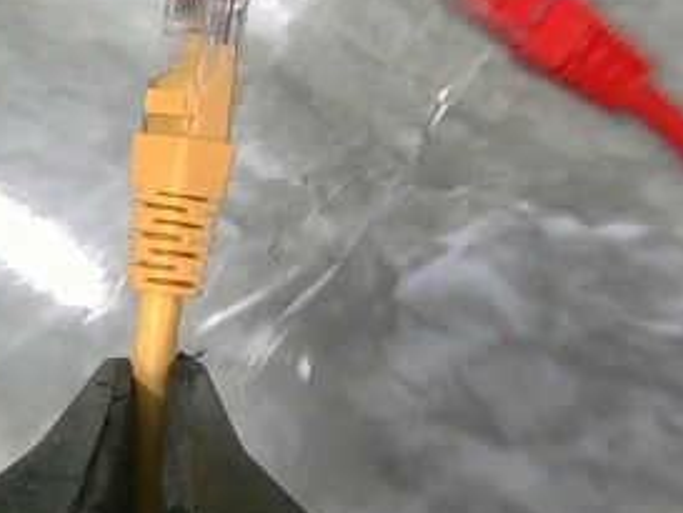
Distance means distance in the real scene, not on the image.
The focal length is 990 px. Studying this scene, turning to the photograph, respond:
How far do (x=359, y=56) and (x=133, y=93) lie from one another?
0.146 ft

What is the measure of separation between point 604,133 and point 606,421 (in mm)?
56

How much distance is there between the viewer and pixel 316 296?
0.651 ft

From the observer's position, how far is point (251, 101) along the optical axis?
0.192m

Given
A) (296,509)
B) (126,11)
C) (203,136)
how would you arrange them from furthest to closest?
(126,11) > (203,136) > (296,509)

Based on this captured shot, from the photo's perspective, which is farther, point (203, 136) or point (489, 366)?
point (489, 366)

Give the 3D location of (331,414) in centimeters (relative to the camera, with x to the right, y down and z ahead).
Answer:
(-0.2, 3.2, 20.2)

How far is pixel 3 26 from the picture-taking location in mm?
189

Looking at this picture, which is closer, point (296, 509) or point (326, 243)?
point (296, 509)

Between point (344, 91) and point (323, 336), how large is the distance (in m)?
0.049

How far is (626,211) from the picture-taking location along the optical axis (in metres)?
0.195

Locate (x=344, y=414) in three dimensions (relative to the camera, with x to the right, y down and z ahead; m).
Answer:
(0.000, 0.032, 0.202)

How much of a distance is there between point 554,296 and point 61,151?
0.332 feet

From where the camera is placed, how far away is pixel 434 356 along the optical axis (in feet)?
0.657

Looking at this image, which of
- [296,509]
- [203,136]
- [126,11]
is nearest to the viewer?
[296,509]

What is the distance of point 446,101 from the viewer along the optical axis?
0.192 meters

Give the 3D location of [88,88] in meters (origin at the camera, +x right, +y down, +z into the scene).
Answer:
(-0.050, -0.033, 0.191)

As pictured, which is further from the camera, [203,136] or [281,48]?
[281,48]

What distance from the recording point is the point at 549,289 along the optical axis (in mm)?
198

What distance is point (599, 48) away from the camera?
0.181 metres

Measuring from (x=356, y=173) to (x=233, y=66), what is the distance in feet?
0.214

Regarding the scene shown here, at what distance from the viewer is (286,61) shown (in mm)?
191
